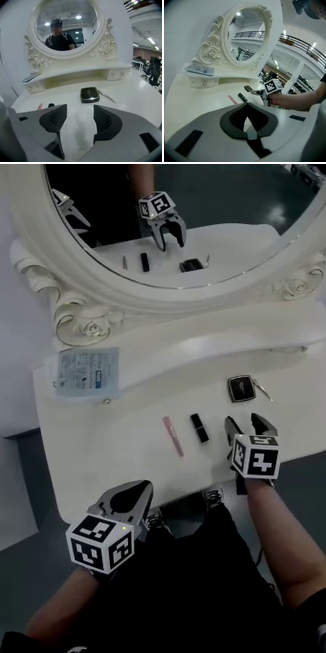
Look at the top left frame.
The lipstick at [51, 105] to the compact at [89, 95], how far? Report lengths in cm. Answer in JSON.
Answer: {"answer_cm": 14.1}
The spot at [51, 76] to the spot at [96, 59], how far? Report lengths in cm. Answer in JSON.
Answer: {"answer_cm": 29.1}
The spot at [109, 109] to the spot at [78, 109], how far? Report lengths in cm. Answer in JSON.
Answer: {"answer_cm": 10.7}
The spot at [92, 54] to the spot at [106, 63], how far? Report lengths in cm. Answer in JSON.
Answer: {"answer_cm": 10.4}
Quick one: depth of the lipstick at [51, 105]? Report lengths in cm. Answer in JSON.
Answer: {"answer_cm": 14.0}
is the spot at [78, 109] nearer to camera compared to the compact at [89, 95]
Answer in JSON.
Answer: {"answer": true}
